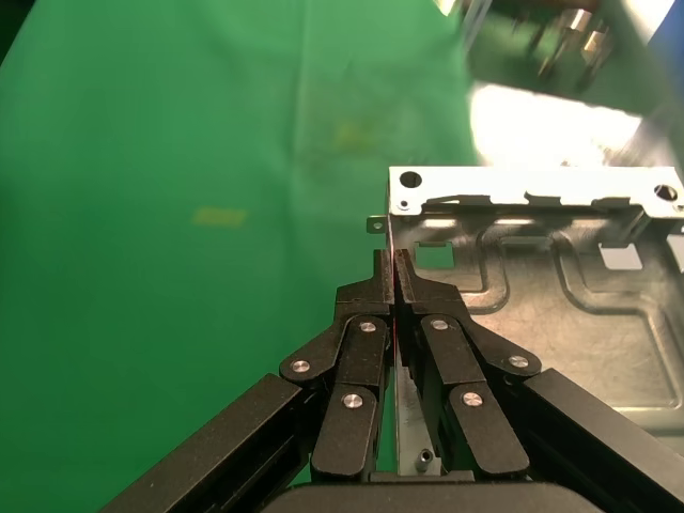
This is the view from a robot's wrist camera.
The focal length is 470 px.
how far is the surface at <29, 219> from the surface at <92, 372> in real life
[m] 0.164 m
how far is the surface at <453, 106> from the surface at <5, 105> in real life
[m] 0.517 m
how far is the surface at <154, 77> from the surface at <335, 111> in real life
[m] 0.213 m
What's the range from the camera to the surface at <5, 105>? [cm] 50.0 cm
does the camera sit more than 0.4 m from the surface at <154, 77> yes
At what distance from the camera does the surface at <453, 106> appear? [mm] 626 mm
